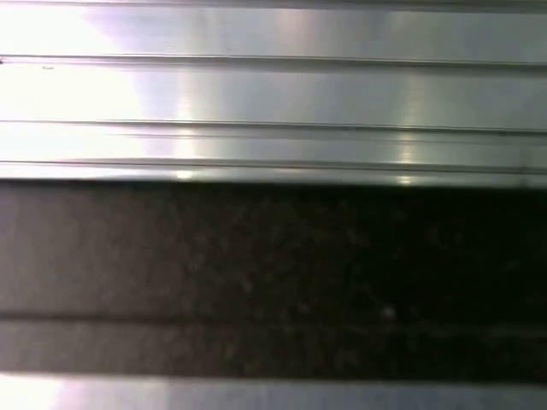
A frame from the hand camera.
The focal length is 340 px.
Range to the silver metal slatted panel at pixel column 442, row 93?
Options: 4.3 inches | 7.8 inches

7.8 inches

